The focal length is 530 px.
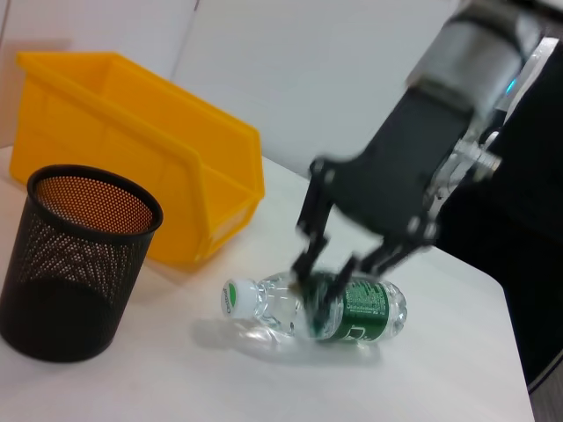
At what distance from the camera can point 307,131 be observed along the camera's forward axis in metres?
0.855

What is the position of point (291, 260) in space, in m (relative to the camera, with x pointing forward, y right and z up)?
(0.591, 0.018, -0.053)

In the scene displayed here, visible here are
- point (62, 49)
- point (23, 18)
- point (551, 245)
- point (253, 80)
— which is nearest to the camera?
point (23, 18)

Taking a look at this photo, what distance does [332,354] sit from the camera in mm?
472

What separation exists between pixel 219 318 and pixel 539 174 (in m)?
0.718

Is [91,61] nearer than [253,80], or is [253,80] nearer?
[91,61]

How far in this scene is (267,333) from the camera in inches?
18.13

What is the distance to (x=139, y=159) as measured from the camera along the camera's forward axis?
444 millimetres

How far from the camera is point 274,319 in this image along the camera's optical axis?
0.440 meters

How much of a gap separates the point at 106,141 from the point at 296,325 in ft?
0.726

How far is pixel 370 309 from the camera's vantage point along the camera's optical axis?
46.9 centimetres

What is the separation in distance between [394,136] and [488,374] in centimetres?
33.9

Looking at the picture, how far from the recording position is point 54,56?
1.567 ft

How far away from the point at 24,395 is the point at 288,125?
619 mm

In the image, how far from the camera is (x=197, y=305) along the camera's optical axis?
0.453 meters

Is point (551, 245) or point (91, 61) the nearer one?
point (91, 61)

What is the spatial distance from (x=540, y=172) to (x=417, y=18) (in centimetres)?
36.7

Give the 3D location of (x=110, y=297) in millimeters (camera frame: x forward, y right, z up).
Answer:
(339, -104, -53)

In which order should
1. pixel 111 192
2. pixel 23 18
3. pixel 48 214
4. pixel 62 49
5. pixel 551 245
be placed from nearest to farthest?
pixel 48 214 → pixel 111 192 → pixel 23 18 → pixel 62 49 → pixel 551 245

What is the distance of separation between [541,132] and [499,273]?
27.5cm

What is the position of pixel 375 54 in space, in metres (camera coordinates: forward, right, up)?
(0.801, 0.148, 0.236)

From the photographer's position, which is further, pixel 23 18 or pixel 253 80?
pixel 253 80

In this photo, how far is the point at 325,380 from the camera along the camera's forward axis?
439 mm
